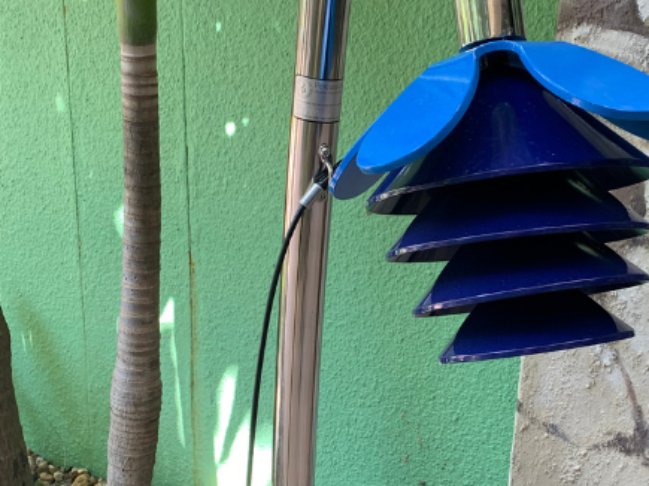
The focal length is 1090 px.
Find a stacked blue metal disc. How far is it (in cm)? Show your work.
Position in the image: (518, 212)
Edge pixels: (509, 42), (527, 352)
Size in the image = sqrt((527 - 509)^2 + (352 - 42)^2) = 311 px
Actual size: about 32.1 cm
Distance = focal length * actual size / size in the image = 1090 * 32.1 / 311 = 112.5 cm
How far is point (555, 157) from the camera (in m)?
1.079
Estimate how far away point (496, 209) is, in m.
1.111
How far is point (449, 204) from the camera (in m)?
1.146
